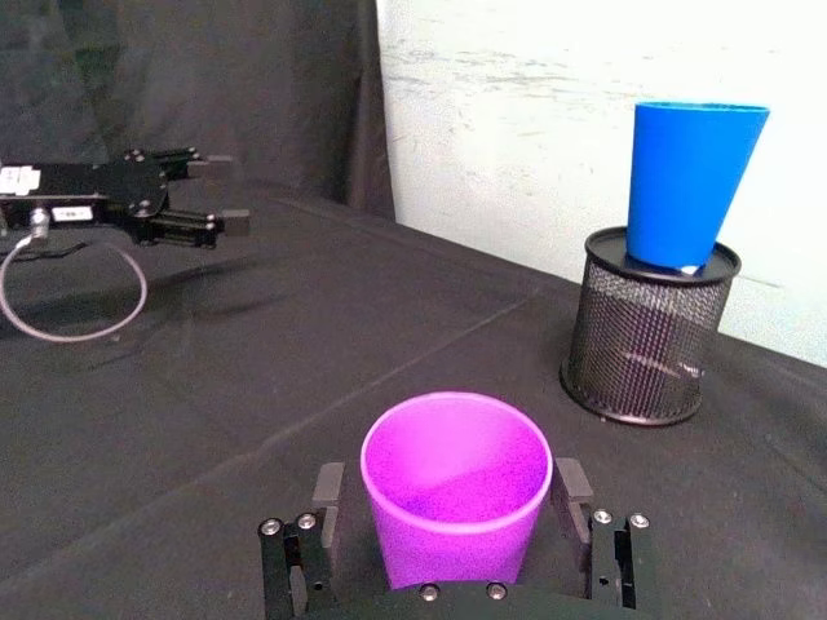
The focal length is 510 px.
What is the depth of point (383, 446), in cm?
16.2
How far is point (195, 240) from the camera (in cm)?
35.5
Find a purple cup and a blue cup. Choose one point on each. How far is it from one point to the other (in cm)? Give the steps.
Purple cup: pixel (458, 464), depth ≈ 17.3 cm
Blue cup: pixel (693, 147), depth ≈ 24.5 cm
Offset in the image plane ≈ 17.9 cm
Depth offset = 24.5 − 17.3 = 7.2 cm
Distance = √(offset in the image plane² + depth offset²) = √(17.9² + 7.2²) = 19.3 cm
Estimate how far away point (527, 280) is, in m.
0.497
